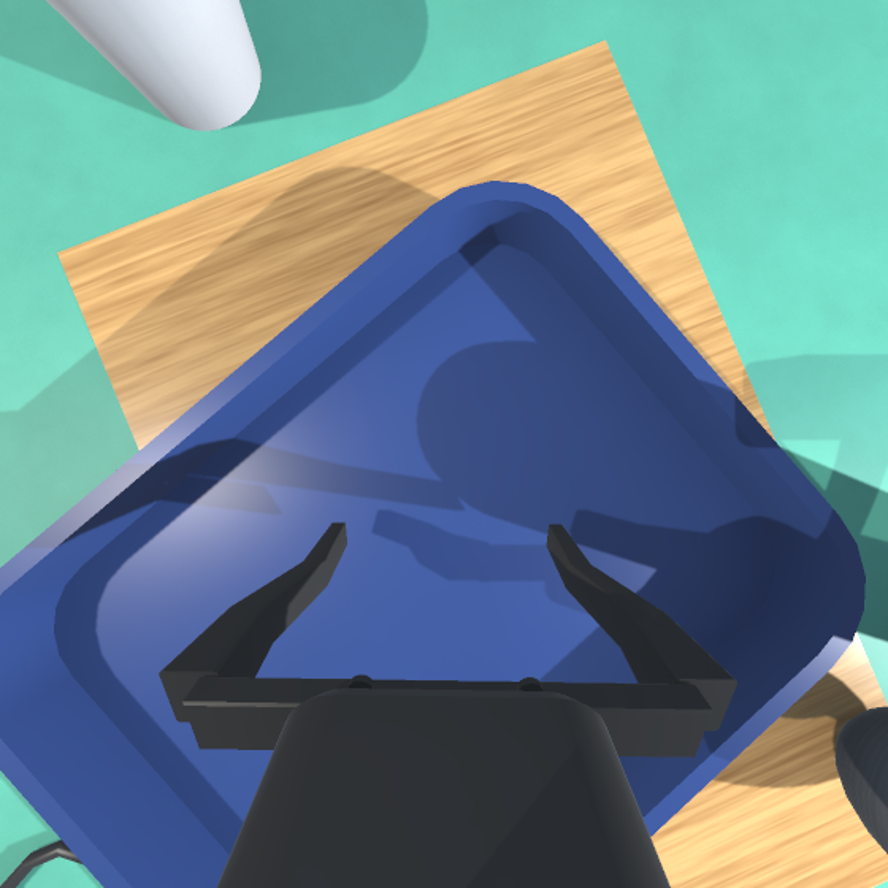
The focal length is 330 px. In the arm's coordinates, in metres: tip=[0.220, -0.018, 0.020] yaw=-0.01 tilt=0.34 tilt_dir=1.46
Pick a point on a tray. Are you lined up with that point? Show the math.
Tray: at (447, 516)
Where the gripper would land: (445, 524)
Offset right in the picture ≈ 0.002 m
Offset up in the picture ≈ 0.004 m
Picture right, in the arm's axes = (cos(yaw), sin(yaw)) = (cos(-0.01), sin(-0.01)) = (1.000, -0.010)
Picture up, in the arm's axes = (-sin(yaw), cos(yaw)) = (0.010, 1.000)
Move = offset right · picture right + offset up · picture up = 0.002 · (1.000, -0.010) + 0.004 · (0.010, 1.000) = (0.002, 0.004) m
New position = tip + move = (0.220, -0.018) + (0.002, 0.004) = (0.222, -0.014) m
Length of the move = √(0.002² + 0.004²) = 0.004 m
Lined up (within 0.02 m)? 0.004 < 0.02, so yes
